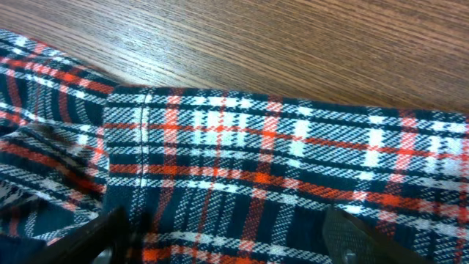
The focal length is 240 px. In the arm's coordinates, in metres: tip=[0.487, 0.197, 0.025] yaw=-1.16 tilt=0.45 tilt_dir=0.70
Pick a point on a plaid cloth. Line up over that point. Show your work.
Plaid cloth: at (225, 165)
Where the gripper would land: (231, 218)
Error right in the picture ≈ -0.001 m
Error up in the picture ≈ 0.022 m
Picture right, in the arm's axes = (cos(yaw), sin(yaw)) = (cos(-1.16), sin(-1.16)) = (0.399, -0.917)
Picture up, in the arm's axes = (-sin(yaw), cos(yaw)) = (0.917, 0.399)
Move = error right · picture right + error up · picture up = -0.001 · (0.399, -0.917) + 0.022 · (0.917, 0.399) = (0.020, 0.010) m
Target = tip + move = (0.487, 0.197) + (0.020, 0.010) = (0.507, 0.207) m
Distance to move = √(0.020² + 0.010²) = 0.022 m
Lined up to begin with (within 0.02 m)? 0.022 ≥ 0.02, so no
